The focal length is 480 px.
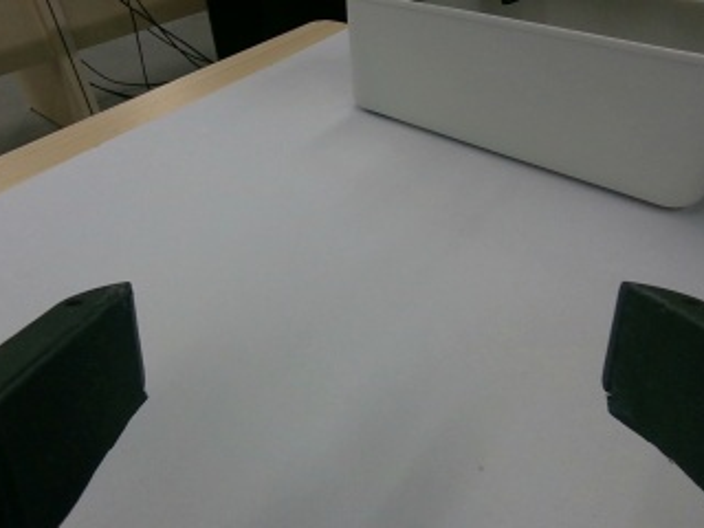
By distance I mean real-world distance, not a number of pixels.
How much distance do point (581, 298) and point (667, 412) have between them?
0.632ft

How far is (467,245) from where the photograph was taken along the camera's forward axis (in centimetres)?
29.1

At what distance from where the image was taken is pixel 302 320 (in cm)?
24.7

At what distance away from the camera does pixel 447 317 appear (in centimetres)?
25.0

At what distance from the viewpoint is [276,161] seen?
0.358 meters

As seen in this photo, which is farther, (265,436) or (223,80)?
(223,80)

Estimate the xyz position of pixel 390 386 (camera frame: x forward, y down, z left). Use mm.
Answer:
(219, 56, -17)

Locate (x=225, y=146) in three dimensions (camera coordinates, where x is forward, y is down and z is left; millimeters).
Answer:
(374, -93, 100)

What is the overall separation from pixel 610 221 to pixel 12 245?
0.376 meters

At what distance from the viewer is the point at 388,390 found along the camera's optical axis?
0.714 ft

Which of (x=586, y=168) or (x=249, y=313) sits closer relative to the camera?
(x=249, y=313)

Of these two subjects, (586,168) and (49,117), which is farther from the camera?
(49,117)

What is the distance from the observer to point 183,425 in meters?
0.203

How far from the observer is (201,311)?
0.250 meters

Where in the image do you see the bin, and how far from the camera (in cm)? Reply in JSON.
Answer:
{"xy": [575, 100], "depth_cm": 29.8}

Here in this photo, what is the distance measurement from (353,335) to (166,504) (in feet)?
0.360

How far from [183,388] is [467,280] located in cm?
15.9

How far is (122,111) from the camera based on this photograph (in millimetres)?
462
